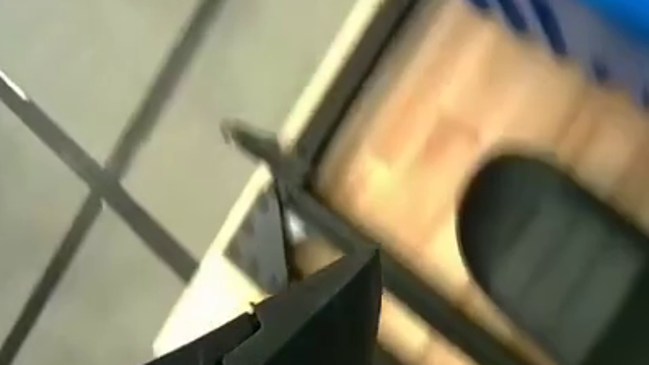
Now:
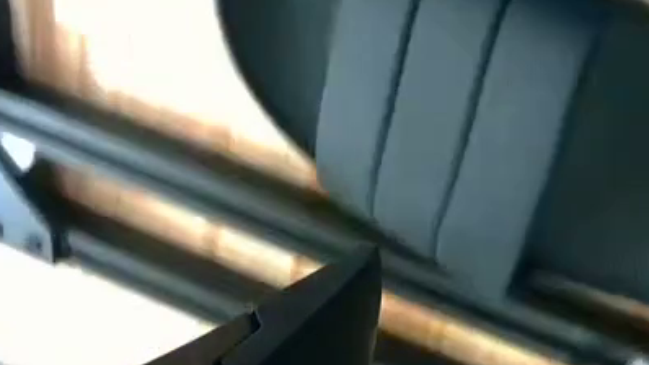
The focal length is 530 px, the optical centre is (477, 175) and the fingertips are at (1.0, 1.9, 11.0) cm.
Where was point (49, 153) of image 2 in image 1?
[313, 236]
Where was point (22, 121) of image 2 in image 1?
[312, 214]
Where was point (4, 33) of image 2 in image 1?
[319, 165]
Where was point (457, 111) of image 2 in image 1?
[563, 292]
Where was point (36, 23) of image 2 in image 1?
[338, 167]
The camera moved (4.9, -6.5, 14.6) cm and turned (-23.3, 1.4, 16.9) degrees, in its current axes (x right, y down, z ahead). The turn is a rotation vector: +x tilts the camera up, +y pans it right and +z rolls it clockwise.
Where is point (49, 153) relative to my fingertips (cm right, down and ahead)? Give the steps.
In image 1: (313, 236)
Lens distortion: small
Without the rotation = (313, 236) rotated by (23.3, -1.4, -16.9) degrees = (289, 68)
Parallax in x = 289 - 49 = 240 px
Pixels from centre = 289 - 477 = -188 px
Depth = (focal length * move right - pixels from centre * move ahead) / parallax = (530 * 4.9 - (-188) * 14.6) / 240 = (2597 - (-2744.8)) / 240 = 5341.8 / 240 = 22.3 cm
Right of the camera: about -18.3 cm
Down from the camera: about -0.9 cm
Offset = (right, down, depth) - fingertips = (-18.3, -0.9, 22.3) - (1.0, 1.9, 11.0) = (-19.3, -2.8, 11.3) cm
If I closed now, would that point be between the fingertips? no
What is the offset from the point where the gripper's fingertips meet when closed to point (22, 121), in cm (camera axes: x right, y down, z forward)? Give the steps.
In image 1: (312, 214)
Lens distortion: small
Without the rotation = (312, 214) rotated by (23.3, -1.4, -16.9) degrees = (278, 47)
Parallax in x = 278 - 22 = 256 px
Pixels from centre = 278 - 477 = -199 px
Depth = (focal length * move right - pixels from centre * move ahead) / parallax = (530 * 4.9 - (-199) * 14.6) / 256 = (2597 - (-2905.4)) / 256 = 5502.4 / 256 = 21.5 cm
Right of the camera: about -18.8 cm
Down from the camera: about -2.2 cm
Offset = (right, down, depth) - fingertips = (-18.8, -2.2, 21.5) - (1.0, 1.9, 11.0) = (-19.8, -4.1, 10.5) cm
If I closed now, would that point be between the fingertips? no
